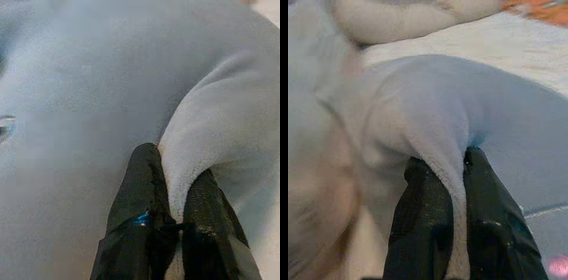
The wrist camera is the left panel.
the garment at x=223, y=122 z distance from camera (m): 0.088
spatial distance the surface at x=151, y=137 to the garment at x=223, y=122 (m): 0.031
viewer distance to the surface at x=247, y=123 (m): 0.092
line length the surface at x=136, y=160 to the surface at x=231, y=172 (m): 0.042
